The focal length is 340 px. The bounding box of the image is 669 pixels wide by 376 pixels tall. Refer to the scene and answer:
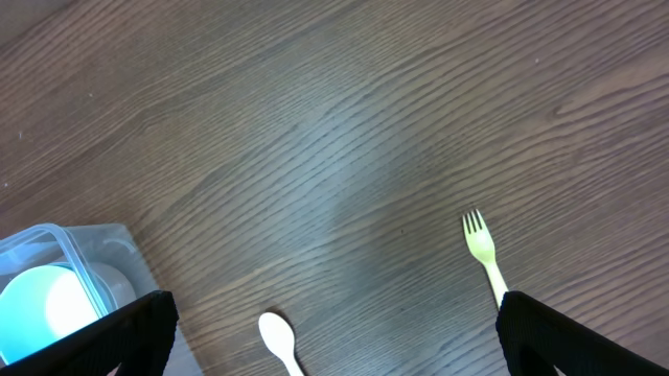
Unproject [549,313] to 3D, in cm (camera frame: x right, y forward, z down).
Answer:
(4.9, 7.6, 2.9)

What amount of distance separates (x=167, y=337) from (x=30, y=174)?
1.452 feet

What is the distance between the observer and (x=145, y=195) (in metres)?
0.388

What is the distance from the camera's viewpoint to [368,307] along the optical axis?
36.8 cm

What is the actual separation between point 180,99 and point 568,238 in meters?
0.446

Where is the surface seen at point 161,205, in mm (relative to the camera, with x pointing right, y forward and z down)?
(-194, 386, 21)

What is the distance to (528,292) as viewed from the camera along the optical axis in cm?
35.4

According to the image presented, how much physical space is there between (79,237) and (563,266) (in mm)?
485

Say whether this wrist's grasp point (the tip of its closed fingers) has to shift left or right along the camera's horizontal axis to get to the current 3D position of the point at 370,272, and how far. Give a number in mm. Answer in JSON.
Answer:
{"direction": "right", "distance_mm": 42}

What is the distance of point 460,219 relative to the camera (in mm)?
358

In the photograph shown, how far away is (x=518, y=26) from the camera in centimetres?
35.0

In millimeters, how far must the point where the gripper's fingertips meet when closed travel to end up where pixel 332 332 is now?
304

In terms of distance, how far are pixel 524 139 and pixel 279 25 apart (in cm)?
28.9

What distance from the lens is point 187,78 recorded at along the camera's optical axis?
382 mm

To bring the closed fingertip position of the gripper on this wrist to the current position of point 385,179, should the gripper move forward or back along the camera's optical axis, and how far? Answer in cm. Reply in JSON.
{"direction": "forward", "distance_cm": 27.0}

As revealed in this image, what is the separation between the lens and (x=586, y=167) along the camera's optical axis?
346 millimetres

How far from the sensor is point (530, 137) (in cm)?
35.1

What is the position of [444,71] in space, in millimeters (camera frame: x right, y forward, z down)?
(120, 357, -122)

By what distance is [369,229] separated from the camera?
367 mm

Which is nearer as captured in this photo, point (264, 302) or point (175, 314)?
point (175, 314)

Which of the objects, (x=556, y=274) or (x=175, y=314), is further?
(x=556, y=274)

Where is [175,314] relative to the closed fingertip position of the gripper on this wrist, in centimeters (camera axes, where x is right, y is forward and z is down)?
(-4.4, 0.1, 0.2)

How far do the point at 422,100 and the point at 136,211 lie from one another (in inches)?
13.58

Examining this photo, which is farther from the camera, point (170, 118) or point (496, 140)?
point (170, 118)

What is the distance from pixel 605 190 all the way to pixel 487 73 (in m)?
0.171
